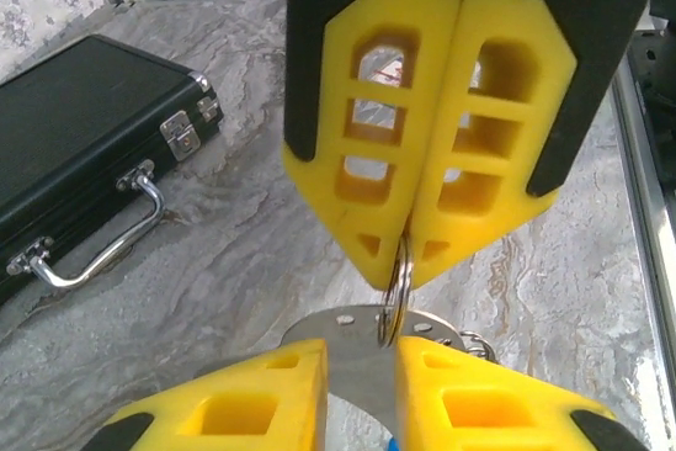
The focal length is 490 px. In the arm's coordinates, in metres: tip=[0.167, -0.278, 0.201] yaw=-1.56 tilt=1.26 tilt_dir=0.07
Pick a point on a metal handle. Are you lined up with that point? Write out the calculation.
Metal handle: pixel (110, 253)
Going straight down, the gripper lands: below the image
Offset right in the image ≈ -0.221 m
Offset up in the image ≈ 0.184 m
Image right, in the arm's axes = (cos(yaw), sin(yaw)) = (cos(-1.56), sin(-1.56)) = (0.011, -1.000)
Image up, in the arm's axes = (-sin(yaw), cos(yaw)) = (1.000, 0.011)
Move = offset right × image right + offset up × image up = -0.221 × (0.011, -1.000) + 0.184 × (1.000, 0.011) = (0.182, 0.223) m
New position = tip + move = (0.167, -0.278) + (0.182, 0.223) = (0.349, -0.055) m
Length of the move = √(0.182² + 0.223²) = 0.288 m
Lined up (within 0.02 m)? 0.288 ≥ 0.02, so no
